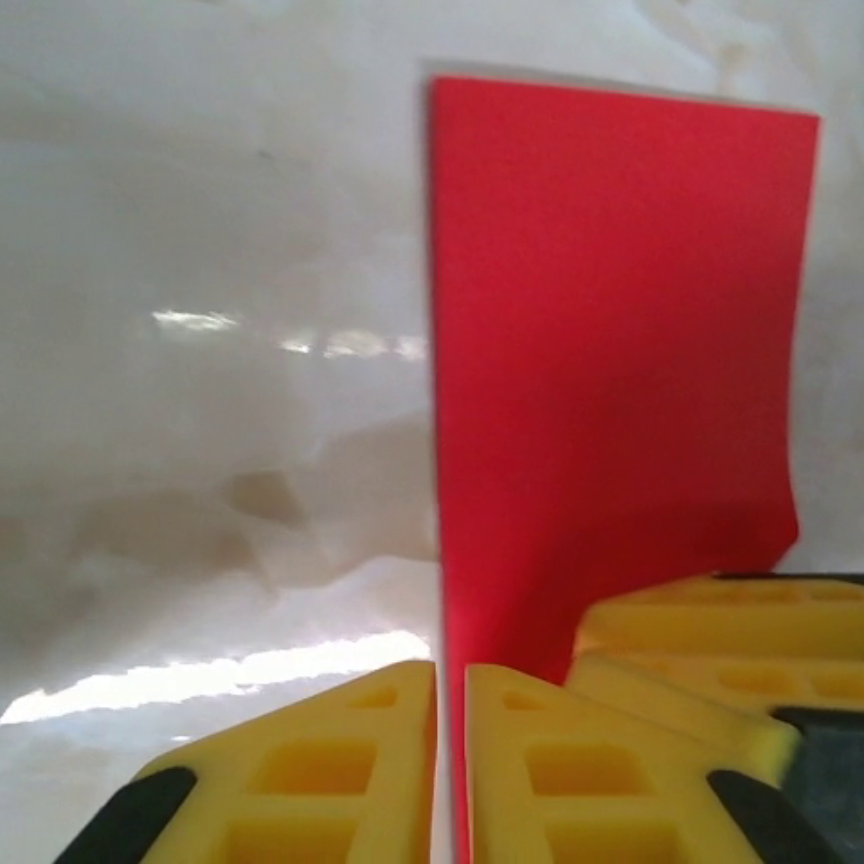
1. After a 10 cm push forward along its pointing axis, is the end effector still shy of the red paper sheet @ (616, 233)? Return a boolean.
false
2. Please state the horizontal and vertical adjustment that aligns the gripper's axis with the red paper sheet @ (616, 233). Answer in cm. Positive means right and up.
(3, 5)
